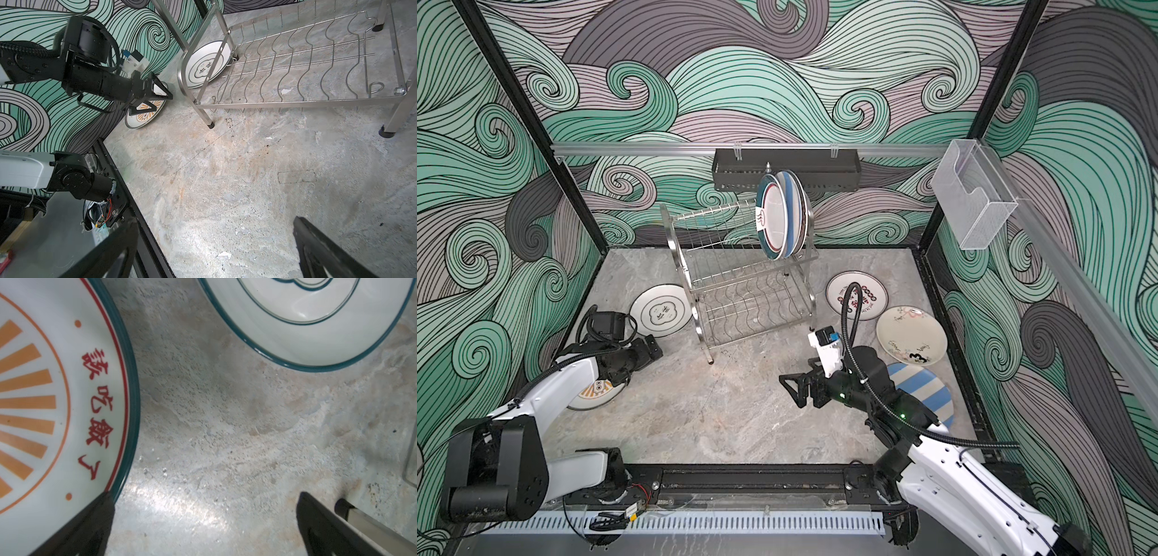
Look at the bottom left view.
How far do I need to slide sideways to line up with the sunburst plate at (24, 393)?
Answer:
Left 9.6 cm
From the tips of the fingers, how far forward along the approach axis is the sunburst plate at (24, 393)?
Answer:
3.1 cm
